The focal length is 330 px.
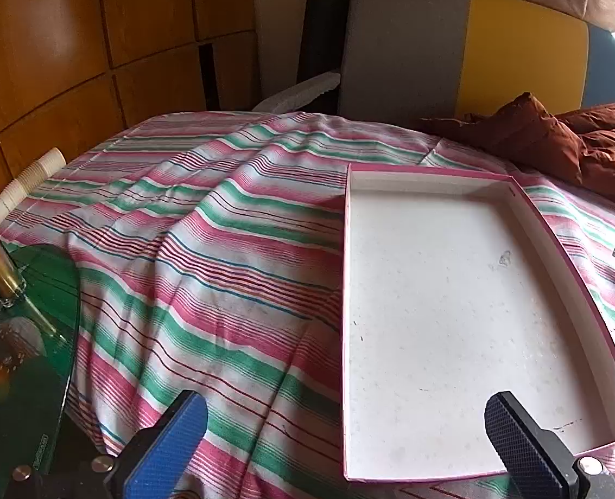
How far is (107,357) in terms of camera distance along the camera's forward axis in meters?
0.205

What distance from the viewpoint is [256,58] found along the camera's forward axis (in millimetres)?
1292

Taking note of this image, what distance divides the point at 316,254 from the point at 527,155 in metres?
0.353

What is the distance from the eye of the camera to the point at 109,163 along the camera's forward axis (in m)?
0.549

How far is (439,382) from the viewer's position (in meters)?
0.179

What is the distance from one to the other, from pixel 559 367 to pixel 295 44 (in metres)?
1.438

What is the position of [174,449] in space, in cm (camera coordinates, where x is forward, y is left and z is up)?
(7.9, 4.1, -5.6)

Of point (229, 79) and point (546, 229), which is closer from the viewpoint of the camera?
point (546, 229)

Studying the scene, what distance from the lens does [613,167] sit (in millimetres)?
330

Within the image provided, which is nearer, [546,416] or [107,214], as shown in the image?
[546,416]

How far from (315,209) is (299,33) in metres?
1.213

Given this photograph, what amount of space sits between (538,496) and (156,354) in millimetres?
222

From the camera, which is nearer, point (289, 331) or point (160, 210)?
point (289, 331)

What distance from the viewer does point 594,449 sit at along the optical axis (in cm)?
11.4

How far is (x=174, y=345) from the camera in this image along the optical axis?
0.712 feet

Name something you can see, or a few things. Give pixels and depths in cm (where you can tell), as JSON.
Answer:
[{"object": "brown quilted cover", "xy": [614, 154], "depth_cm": 34.1}, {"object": "green glass side table", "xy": [39, 328]}]

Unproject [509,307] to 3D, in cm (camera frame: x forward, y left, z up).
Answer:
(21.6, -15.2, -4.0)

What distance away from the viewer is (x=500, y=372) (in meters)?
0.176
